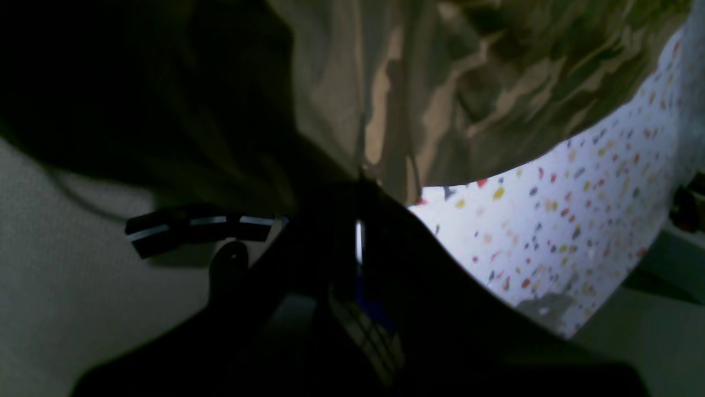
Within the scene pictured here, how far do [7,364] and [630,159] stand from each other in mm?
513

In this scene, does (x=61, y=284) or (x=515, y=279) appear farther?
(x=515, y=279)

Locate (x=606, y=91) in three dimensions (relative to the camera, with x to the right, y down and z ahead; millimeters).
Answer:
(203, -86, 239)

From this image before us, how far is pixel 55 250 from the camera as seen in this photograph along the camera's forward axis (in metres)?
0.111

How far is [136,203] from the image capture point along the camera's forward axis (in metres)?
0.118

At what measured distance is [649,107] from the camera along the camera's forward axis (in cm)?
31.3

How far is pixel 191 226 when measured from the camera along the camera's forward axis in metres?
0.122

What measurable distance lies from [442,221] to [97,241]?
0.187m

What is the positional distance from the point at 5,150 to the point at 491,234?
0.904 ft

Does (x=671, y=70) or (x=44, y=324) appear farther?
(x=671, y=70)

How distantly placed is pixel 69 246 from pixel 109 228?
0.015 m

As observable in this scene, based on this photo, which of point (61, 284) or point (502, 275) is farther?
point (502, 275)

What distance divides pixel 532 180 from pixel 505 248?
0.210 feet

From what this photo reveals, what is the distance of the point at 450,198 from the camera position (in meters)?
0.205

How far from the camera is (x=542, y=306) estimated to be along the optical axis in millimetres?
358

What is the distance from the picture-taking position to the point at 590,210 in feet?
1.076

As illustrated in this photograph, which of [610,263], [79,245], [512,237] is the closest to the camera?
[79,245]

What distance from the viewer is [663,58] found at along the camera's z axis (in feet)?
0.946

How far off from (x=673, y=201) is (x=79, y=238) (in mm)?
728

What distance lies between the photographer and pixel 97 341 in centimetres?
13.1

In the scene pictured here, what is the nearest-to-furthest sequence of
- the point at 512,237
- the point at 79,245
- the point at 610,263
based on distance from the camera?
the point at 79,245 < the point at 512,237 < the point at 610,263

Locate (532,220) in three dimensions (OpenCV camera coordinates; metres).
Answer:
(0.163, 0.020, 0.274)

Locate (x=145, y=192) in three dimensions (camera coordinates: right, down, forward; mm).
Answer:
(-81, -3, 117)
